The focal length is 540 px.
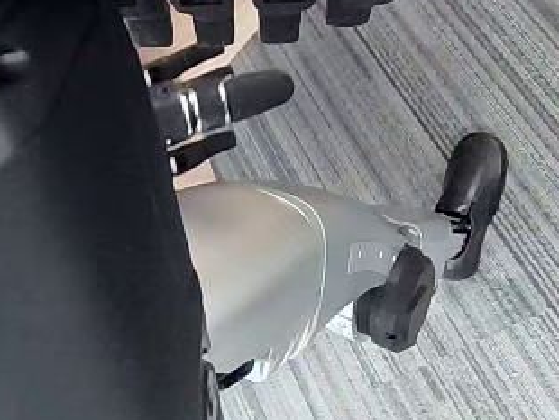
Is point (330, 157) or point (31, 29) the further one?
point (330, 157)

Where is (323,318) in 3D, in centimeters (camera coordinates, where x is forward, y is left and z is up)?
(36.0, -2.7, -6.7)

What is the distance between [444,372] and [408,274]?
295 mm

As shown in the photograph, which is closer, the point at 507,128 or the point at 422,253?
the point at 422,253

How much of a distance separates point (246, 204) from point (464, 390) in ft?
1.893

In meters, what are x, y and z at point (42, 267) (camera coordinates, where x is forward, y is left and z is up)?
(0.051, 0.022, -0.005)

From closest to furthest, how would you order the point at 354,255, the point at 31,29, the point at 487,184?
the point at 31,29 < the point at 354,255 < the point at 487,184

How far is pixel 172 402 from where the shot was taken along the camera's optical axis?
68 millimetres

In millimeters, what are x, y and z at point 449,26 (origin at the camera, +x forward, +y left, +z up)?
(715, -225, 243)

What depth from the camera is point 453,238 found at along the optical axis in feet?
2.144

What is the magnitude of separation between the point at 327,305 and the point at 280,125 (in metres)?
0.579

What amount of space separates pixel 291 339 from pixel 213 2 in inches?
10.18

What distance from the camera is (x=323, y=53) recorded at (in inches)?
32.77

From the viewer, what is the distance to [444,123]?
28.89 inches

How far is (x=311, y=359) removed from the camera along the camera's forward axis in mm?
918

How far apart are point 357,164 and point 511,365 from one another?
315 millimetres

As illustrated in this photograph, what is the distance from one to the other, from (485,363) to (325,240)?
49.8 cm

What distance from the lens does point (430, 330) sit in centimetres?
78.9

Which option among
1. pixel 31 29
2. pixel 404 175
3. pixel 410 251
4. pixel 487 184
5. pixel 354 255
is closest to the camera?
pixel 31 29

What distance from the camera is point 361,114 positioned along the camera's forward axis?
80.5 cm

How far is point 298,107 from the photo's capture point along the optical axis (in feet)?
2.862

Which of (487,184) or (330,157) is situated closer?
(487,184)

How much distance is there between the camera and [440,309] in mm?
776
